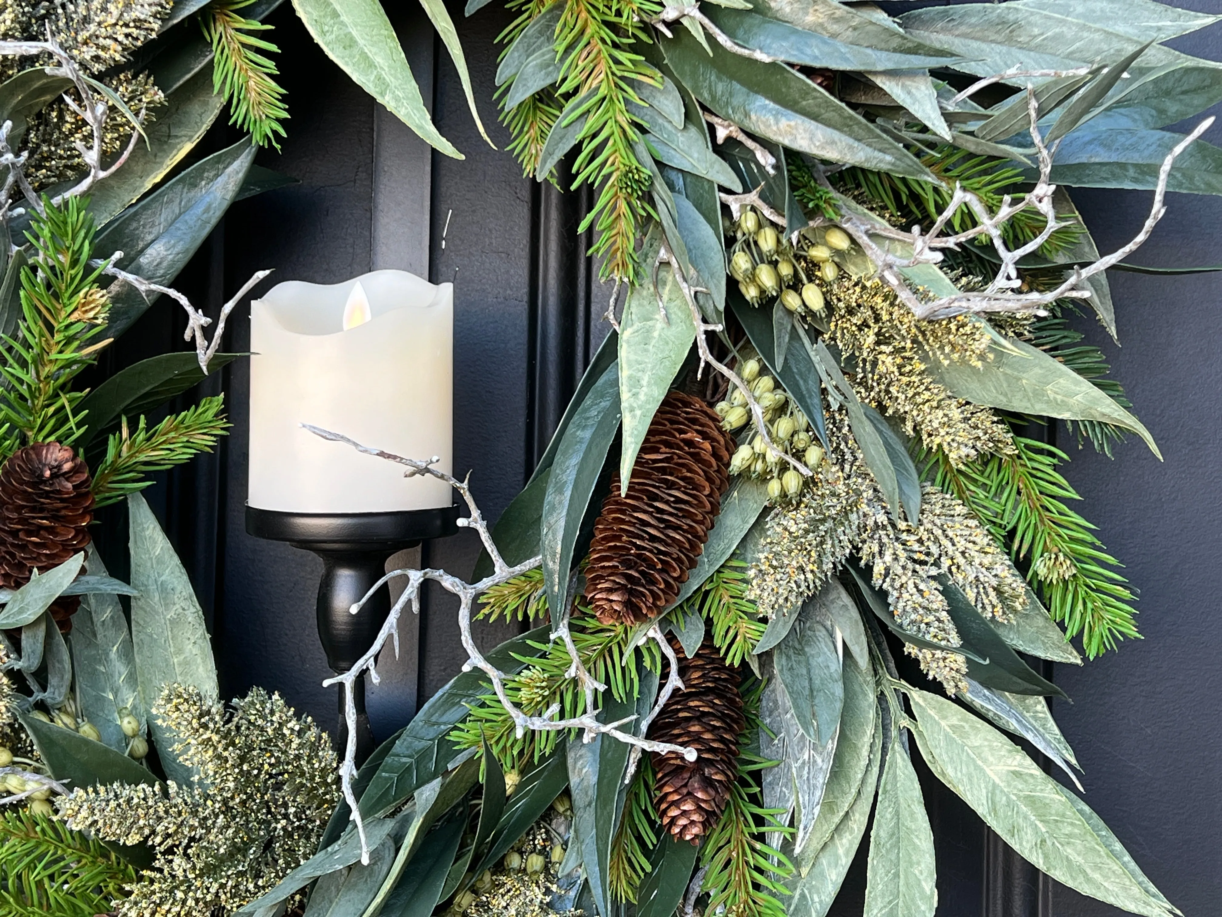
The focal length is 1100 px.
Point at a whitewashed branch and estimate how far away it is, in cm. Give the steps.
Location: (467, 636)
Endpoints: (306, 427), (687, 757)
Size in pixels = sqrt((687 - 306)**2 + (757 - 427)**2) = 504 px
True size ~ 17.1 cm
Depth = focal length * true size / size in pixels = 1100 * 17.1 / 504 = 37.3 cm
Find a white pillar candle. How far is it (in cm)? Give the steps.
Location: (352, 393)
Endpoints: (318, 510), (384, 270)
Size in pixels = sqrt((384 - 318)**2 + (510 - 270)**2) = 249 px
True size ~ 9.5 cm
Depth = focal length * true size / size in pixels = 1100 * 9.5 / 249 = 42.0 cm
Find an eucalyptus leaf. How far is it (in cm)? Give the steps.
Location: (166, 629)
Endpoints: (142, 497), (186, 785)
Size in pixels = sqrt((186 - 142)**2 + (785 - 497)**2) = 291 px
True size ~ 11.1 cm
Depth = focal length * true size / size in pixels = 1100 * 11.1 / 291 = 42.0 cm
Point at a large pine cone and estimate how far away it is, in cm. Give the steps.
Location: (659, 514)
Endpoints: (612, 621), (705, 406)
Size in pixels = sqrt((705 - 612)**2 + (621 - 406)**2) = 234 px
True size ~ 8.4 cm
Depth = focal length * true size / size in pixels = 1100 * 8.4 / 234 = 39.5 cm
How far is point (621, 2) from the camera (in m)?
0.385
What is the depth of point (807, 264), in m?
0.406
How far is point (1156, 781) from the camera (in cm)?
48.2
